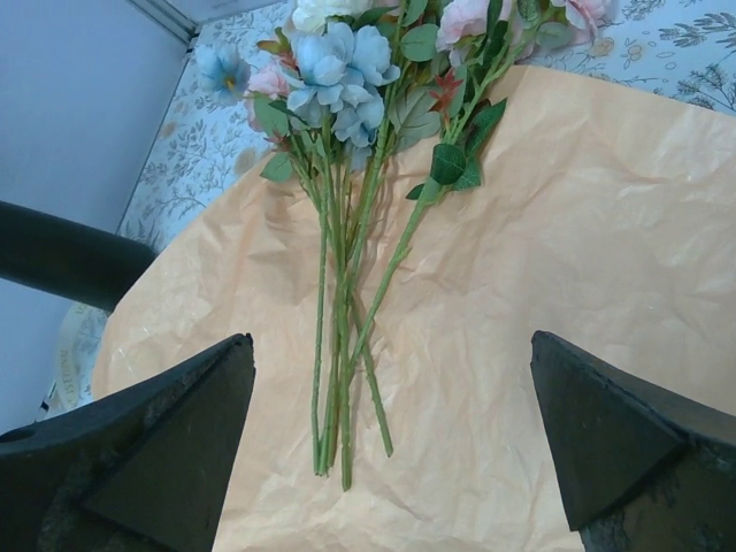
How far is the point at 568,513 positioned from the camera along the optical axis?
0.117 metres

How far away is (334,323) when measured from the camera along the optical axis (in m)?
0.421

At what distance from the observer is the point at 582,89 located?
0.329 metres

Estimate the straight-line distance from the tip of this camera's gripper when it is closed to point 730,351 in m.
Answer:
0.209

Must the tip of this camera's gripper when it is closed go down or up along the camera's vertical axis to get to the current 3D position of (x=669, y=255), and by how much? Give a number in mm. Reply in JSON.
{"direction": "up", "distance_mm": 32}

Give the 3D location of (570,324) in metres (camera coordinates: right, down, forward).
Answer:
(0.125, 0.030, 0.299)

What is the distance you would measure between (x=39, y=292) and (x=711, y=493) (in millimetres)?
900

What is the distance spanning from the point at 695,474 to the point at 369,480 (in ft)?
1.124

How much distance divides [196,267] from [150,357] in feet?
0.341

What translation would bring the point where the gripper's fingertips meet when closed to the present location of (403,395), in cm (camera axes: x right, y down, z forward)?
(2.0, 7.2, 23.4)

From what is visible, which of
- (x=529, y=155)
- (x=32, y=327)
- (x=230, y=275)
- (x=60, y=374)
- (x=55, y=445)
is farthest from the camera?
(x=32, y=327)

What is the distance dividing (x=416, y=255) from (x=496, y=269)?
0.082 metres

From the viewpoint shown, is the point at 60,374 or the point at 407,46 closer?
the point at 407,46

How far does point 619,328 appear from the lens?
0.928 feet

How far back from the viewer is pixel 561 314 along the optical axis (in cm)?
30.4

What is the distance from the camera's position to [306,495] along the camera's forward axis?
40.9 cm

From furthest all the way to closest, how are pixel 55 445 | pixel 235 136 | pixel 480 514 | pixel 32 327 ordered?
pixel 32 327 → pixel 235 136 → pixel 480 514 → pixel 55 445

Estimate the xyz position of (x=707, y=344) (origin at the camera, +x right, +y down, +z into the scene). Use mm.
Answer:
(183, 37, 255)

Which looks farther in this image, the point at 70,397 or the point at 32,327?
the point at 32,327

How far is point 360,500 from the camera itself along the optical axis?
1.242 feet

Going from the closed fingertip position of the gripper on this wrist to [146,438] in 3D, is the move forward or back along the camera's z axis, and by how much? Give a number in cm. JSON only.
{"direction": "back", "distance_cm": 6.2}

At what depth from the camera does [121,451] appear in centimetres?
7.9

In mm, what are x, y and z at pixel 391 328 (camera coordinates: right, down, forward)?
(19, 42, 396)

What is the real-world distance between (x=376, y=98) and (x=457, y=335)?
21.5 centimetres

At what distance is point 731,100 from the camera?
0.311 metres

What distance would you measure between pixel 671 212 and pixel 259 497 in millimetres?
387

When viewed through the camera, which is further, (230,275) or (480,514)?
(230,275)
